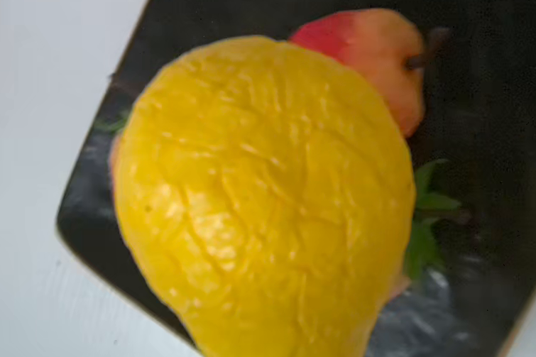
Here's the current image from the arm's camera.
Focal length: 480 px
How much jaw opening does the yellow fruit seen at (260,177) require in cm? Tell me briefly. Width-wise, the yellow fruit seen at (260,177) comes in at 4.9 cm.
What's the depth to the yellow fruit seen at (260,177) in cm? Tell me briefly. The yellow fruit seen at (260,177) lies at roughly 7.1 cm from the camera.
